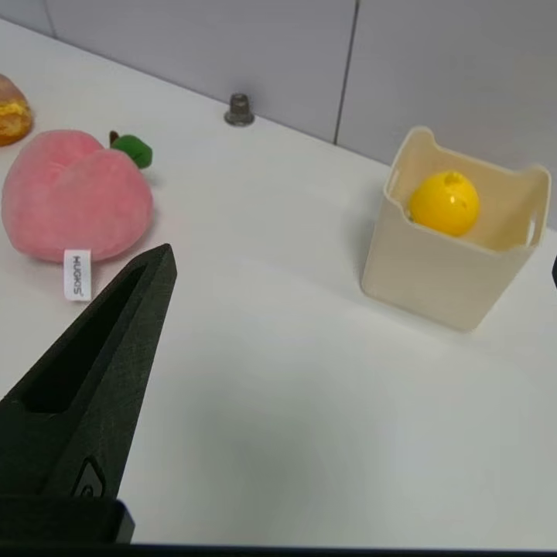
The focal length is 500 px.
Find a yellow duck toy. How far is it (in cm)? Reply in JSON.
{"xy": [445, 203], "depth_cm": 39.1}
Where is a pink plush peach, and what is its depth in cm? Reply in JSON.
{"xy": [76, 198], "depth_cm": 39.5}
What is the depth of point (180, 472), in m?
0.35
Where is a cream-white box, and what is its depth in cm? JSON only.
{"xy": [439, 283], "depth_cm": 40.9}
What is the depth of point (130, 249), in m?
0.47
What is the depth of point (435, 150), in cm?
42.6
